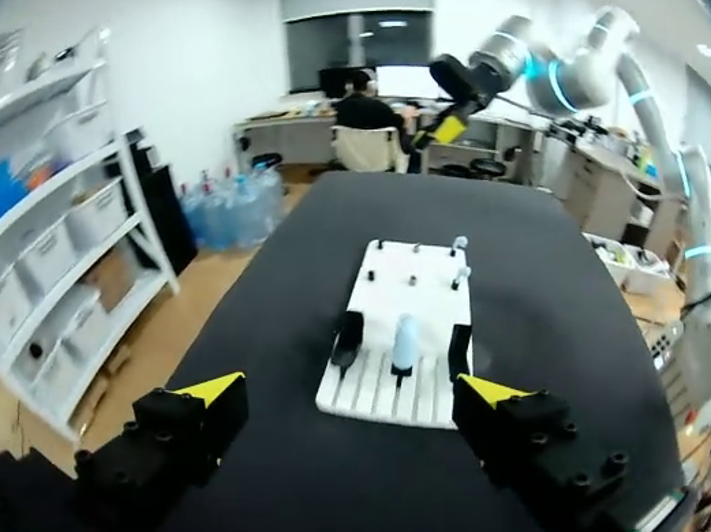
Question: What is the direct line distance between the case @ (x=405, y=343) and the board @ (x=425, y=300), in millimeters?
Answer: about 123 mm

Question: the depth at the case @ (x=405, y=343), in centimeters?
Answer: about 25.9 cm

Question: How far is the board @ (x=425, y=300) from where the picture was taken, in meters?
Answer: about 0.370 m

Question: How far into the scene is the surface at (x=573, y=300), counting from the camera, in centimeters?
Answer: about 35.5 cm

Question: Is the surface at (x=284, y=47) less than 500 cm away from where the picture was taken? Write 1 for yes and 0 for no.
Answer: 1

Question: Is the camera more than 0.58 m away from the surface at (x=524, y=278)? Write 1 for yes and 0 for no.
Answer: 0

